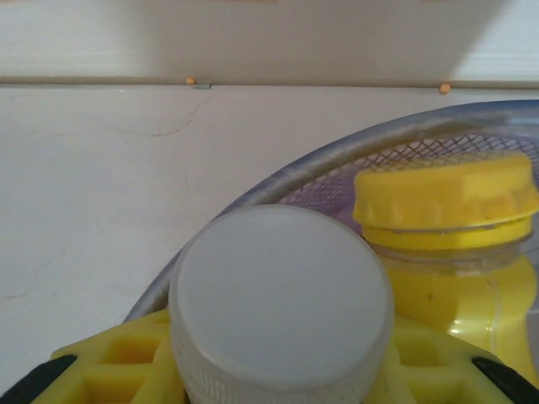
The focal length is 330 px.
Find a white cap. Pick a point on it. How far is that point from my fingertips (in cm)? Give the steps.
Where the fingertips would meet: pixel (272, 320), depth: about 9.4 cm
White cap: pixel (281, 300), depth: about 5.6 cm
Ahead = object depth - fingertip depth = 5.6 - 9.4 = -3.8 cm
Right of the fingertips: about 0.1 cm
Down from the fingertips: about -1.7 cm
Total distance = sqrt(ahead^2 + right^2 + down^2) = sqrt((-3.8)^2 + 0.1^2 + (-1.7)^2) = 4.2 cm
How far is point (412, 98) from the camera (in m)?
0.40
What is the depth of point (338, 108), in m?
0.41
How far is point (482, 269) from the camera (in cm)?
9.1
